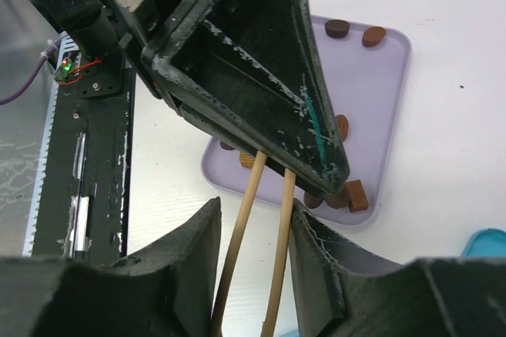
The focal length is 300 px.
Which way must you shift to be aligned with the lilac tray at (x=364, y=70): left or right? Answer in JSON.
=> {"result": "right"}
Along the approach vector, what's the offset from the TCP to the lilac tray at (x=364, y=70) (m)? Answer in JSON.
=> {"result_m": 0.295}
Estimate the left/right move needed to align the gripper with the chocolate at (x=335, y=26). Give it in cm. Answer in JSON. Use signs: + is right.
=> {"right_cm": 11.7}
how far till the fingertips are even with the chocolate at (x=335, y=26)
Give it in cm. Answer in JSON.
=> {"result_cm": 36.1}
